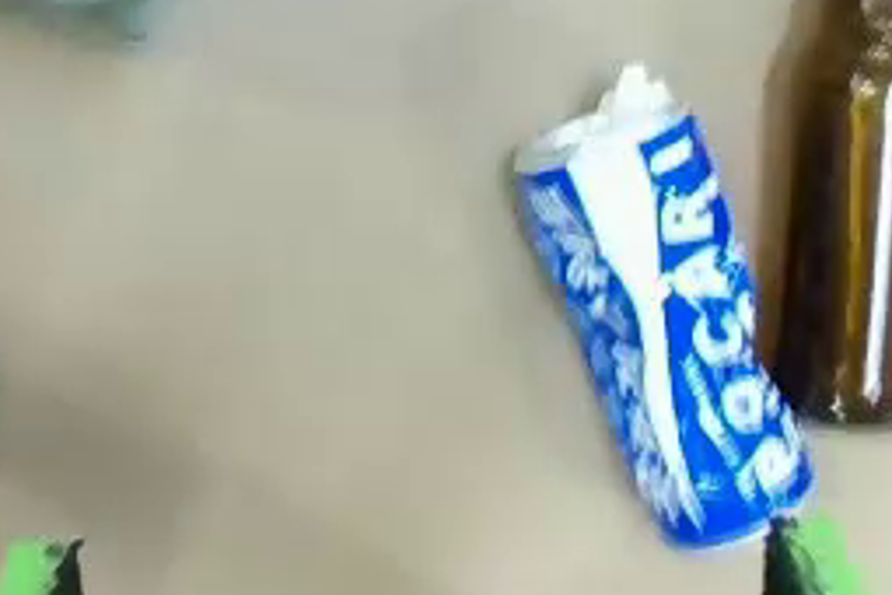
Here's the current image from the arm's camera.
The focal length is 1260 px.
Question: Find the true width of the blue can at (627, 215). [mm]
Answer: About 51mm

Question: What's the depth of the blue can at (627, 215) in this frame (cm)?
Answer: About 32.8cm

